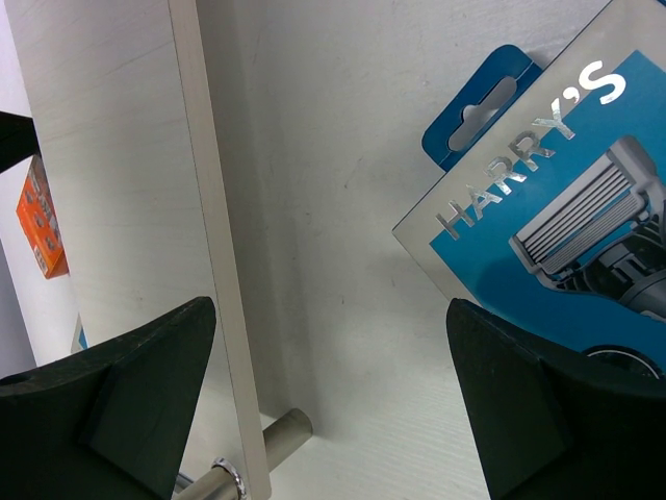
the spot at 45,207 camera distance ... 17 inches.
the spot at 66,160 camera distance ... 11 inches.
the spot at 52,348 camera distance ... 25 inches.
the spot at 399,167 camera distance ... 8 inches.
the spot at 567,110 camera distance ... 5 inches.
